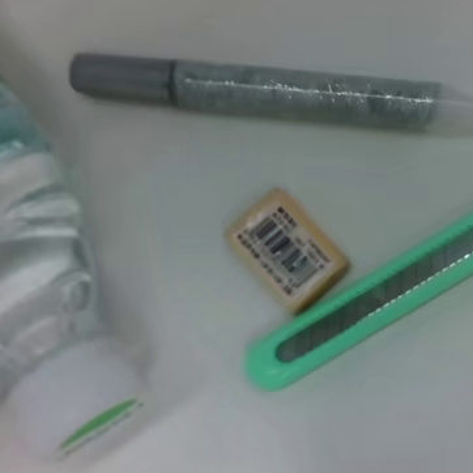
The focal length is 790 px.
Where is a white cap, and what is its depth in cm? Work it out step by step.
Position in the image: (81, 390)
Opposite edges: (52, 357), (95, 435)
Apparent span = √((95 - 52)² + (435 - 357)²) = 89 px
Real span ≈ 2.2 cm
Distance from the camera = focal length × real span / apparent span = 790 × 2.2 / 89 = 19.5 cm
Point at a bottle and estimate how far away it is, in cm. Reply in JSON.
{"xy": [12, 301], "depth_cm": 19.4}
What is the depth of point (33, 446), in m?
0.19
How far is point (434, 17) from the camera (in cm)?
25.5
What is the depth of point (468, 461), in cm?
21.9
